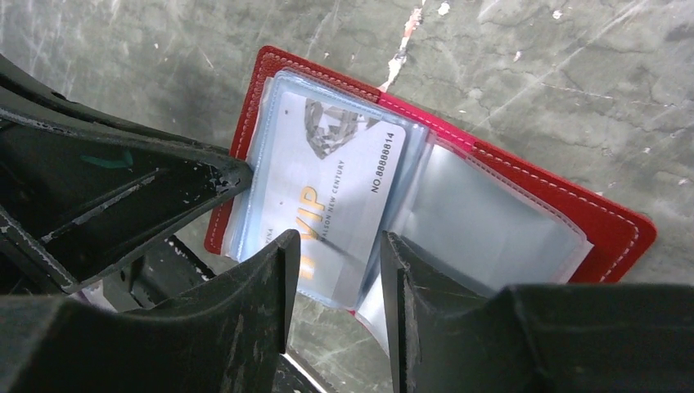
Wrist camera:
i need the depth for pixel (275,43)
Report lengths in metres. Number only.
0.166
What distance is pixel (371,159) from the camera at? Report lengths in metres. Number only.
0.139
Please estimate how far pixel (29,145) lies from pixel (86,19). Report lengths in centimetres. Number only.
17.5
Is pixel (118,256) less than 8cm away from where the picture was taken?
nope
